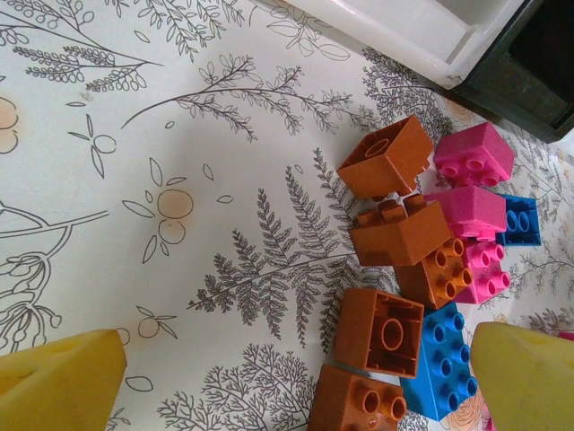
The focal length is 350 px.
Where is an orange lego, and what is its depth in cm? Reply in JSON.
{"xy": [378, 338], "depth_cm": 14.4}
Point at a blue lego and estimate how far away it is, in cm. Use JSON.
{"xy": [523, 229], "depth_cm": 22.6}
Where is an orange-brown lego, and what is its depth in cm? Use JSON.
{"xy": [352, 401], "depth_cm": 13.4}
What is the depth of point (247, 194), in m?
0.143
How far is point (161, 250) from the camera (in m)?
0.122
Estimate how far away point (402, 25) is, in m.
0.156
